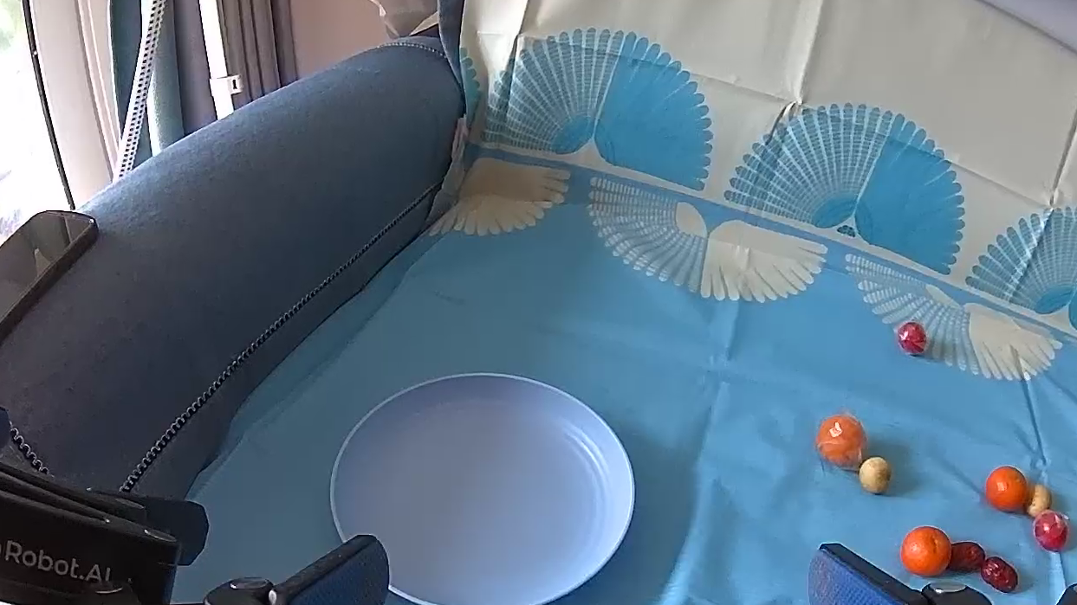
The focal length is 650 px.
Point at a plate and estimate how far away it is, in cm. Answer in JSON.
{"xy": [491, 486], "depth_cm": 43.2}
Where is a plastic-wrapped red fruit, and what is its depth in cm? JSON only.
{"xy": [996, 572], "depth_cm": 39.4}
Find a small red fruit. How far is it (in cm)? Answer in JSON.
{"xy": [910, 334], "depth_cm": 57.5}
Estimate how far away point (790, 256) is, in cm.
67.8
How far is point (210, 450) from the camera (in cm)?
41.5
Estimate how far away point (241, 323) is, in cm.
43.9
